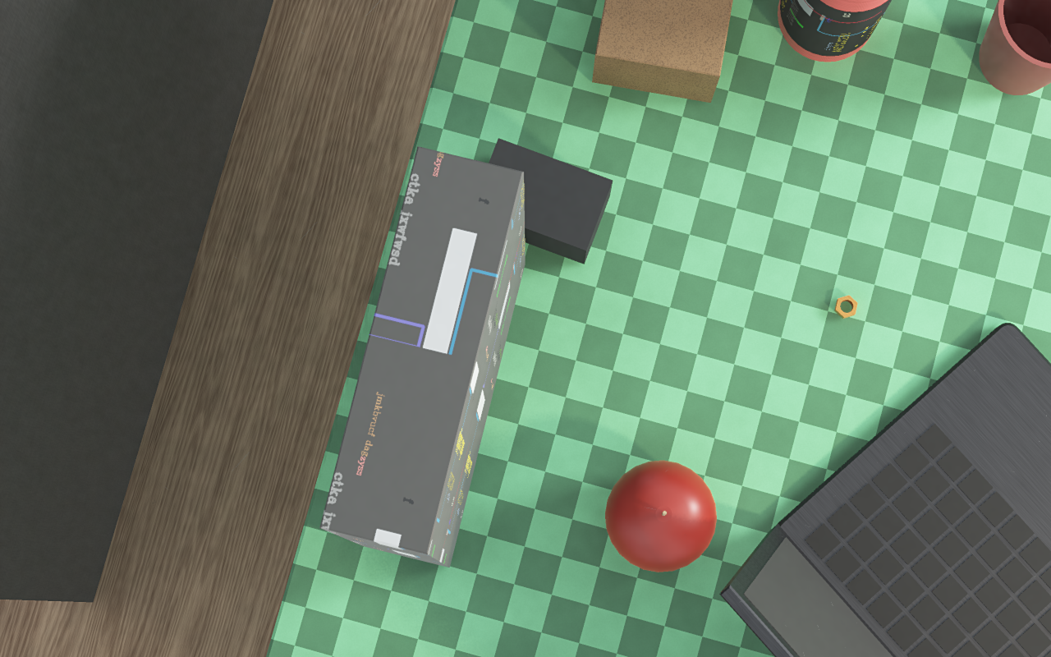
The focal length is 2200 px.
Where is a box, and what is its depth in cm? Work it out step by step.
Location: (431, 360)
Opposite edges: (384, 550), (480, 162)
Span in pixels = sqrt((480 - 384)**2 + (550 - 162)**2) = 400 px
Actual span ~ 20.3 cm
Depth = focal length * actual span / span in pixels = 2200 * 20.3 / 400 = 111.7 cm
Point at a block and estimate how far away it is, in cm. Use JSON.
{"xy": [557, 200], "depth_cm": 136.7}
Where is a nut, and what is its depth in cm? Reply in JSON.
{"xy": [851, 301], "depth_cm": 140.6}
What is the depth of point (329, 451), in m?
1.400
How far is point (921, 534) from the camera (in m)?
1.380
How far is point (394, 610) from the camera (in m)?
1.387
